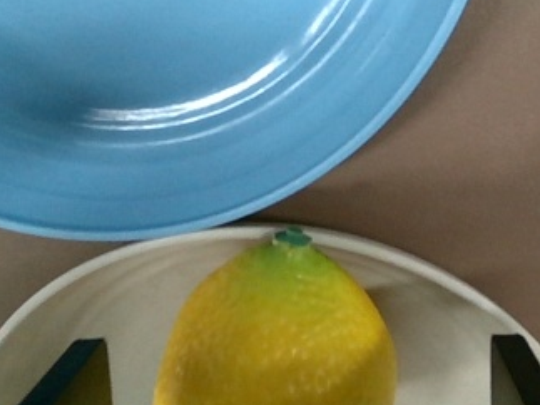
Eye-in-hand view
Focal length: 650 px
Query: Side offset from my fingertips to the small yellow lemon?
Result: 0.5 cm left
Query: In this picture, how far from the camera is the small yellow lemon?
Result: 14.4 cm
